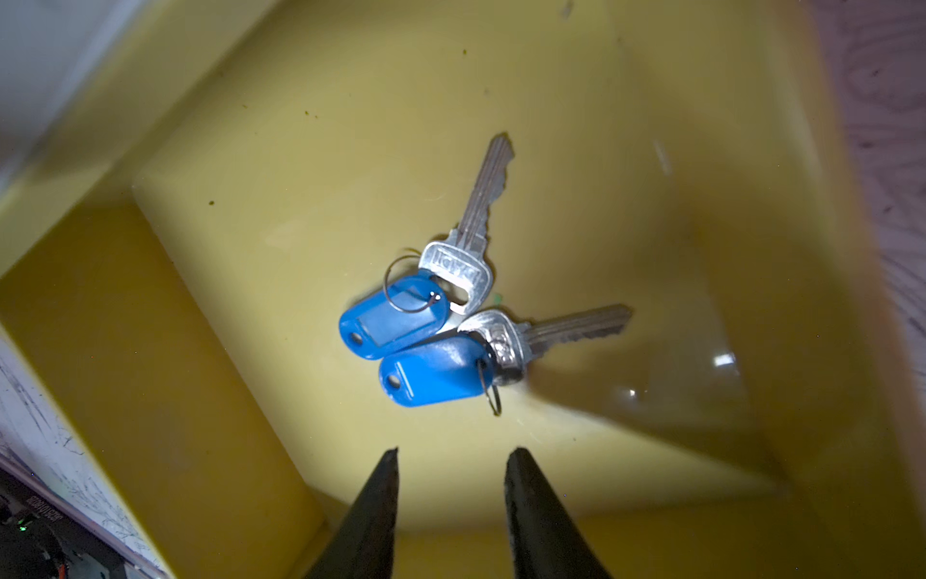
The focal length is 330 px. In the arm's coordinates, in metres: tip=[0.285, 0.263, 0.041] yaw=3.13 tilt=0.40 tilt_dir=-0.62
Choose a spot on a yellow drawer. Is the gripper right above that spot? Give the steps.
Yellow drawer: at (201, 350)
Where the gripper would land: (482, 411)
Error right in the image ≈ -0.128 m
Error up in the image ≈ 0.009 m
Image right, in the arm's axes = (cos(yaw), sin(yaw)) = (cos(3.13), sin(3.13)) = (-1.000, 0.012)
Image up, in the arm's axes = (-sin(yaw), cos(yaw)) = (-0.012, -1.000)
Move = error right × image right + error up × image up = -0.128 × (-1.000, 0.012) + 0.009 × (-0.012, -1.000) = (0.128, -0.011) m
New position = tip + move = (0.285, 0.263) + (0.128, -0.011) = (0.413, 0.252) m
Length of the move = √(0.128² + (-0.011)²) = 0.128 m
Lined up (within 0.02 m)? 0.128 ≥ 0.02, so no
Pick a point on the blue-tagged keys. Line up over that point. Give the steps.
Blue-tagged keys: at (439, 369)
Where the gripper would land: (482, 411)
Error right in the image ≈ -0.015 m
Error up in the image ≈ 0.016 m
Image right, in the arm's axes = (cos(yaw), sin(yaw)) = (cos(3.13), sin(3.13)) = (-1.000, 0.012)
Image up, in the arm's axes = (-sin(yaw), cos(yaw)) = (-0.012, -1.000)
Move = error right × image right + error up × image up = -0.015 × (-1.000, 0.012) + 0.016 × (-0.012, -1.000) = (0.015, -0.016) m
New position = tip + move = (0.285, 0.263) + (0.015, -0.016) = (0.300, 0.247) m
Length of the move = √(0.015² + (-0.016)²) = 0.022 m
Lined up before the move (within 0.02 m)? 0.022 ≥ 0.02, so no
